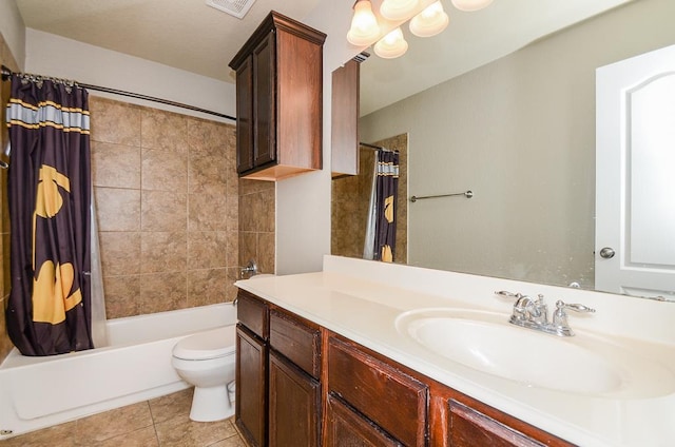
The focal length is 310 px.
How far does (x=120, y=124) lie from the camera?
2.44 m

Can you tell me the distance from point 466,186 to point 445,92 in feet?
1.32

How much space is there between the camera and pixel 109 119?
94.2 inches

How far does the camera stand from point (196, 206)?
2797mm

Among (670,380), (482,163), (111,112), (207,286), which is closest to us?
(670,380)

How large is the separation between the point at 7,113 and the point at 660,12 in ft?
9.56

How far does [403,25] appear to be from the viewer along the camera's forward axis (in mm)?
1412

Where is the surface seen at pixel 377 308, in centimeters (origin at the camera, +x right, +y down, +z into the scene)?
(14, 29, 106)

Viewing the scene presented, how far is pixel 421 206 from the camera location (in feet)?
4.41

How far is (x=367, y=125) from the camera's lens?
5.27 feet

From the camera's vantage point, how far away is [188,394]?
2.06 m

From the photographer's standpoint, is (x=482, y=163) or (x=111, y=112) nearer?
(x=482, y=163)

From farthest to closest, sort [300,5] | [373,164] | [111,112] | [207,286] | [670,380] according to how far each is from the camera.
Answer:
[207,286] → [111,112] → [300,5] → [373,164] → [670,380]

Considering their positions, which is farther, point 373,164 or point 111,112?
point 111,112

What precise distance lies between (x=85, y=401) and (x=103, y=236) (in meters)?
1.15

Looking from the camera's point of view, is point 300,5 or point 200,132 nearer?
point 300,5

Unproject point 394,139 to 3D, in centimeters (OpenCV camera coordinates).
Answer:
(28, -40, 147)

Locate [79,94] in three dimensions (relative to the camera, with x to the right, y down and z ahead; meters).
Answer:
(-1.69, -0.85, 2.01)

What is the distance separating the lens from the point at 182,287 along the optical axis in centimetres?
271

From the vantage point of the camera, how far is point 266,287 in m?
1.40

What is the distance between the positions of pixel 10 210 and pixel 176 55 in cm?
157

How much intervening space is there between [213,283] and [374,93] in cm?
225

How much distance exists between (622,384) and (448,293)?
610mm
